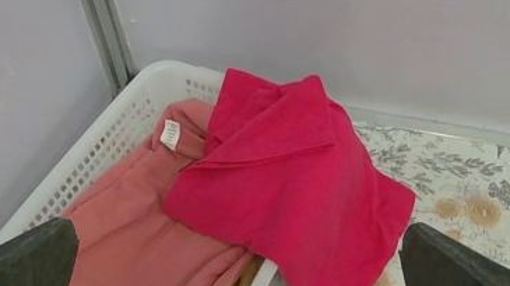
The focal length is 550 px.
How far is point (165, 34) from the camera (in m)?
0.757
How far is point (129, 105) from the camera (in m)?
0.656
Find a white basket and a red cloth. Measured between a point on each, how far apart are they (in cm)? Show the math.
White basket: pixel (127, 122), depth ~ 65.8 cm
Red cloth: pixel (287, 186), depth ~ 55.0 cm
Difference across the image ~ 19.8 cm
Depth difference = 65.8 - 55.0 = 10.8 cm
Distance = sqrt(difference across the image**2 + depth difference**2) = sqrt(19.8**2 + 10.8**2) = 22.6 cm
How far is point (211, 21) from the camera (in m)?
0.714
